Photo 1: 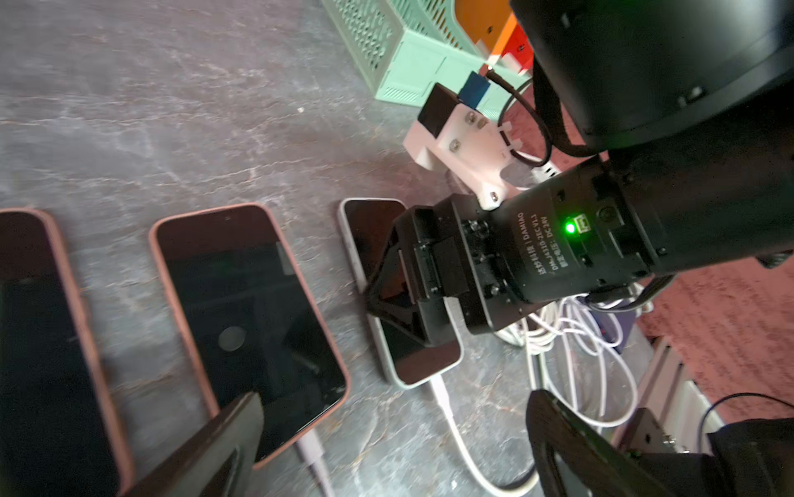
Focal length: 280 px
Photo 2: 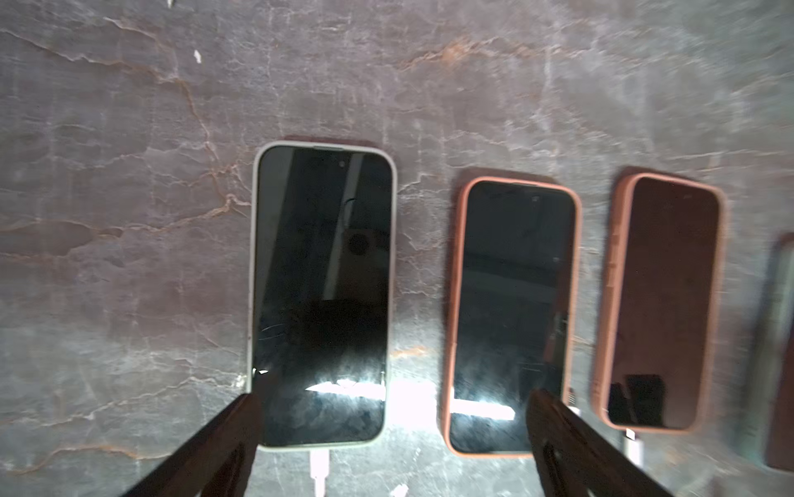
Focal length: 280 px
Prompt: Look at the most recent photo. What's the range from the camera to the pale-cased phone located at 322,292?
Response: Somewhere near 5.9 inches.

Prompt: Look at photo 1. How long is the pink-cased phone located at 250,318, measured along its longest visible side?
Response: I'd put the pink-cased phone located at 250,318 at 6.0 inches.

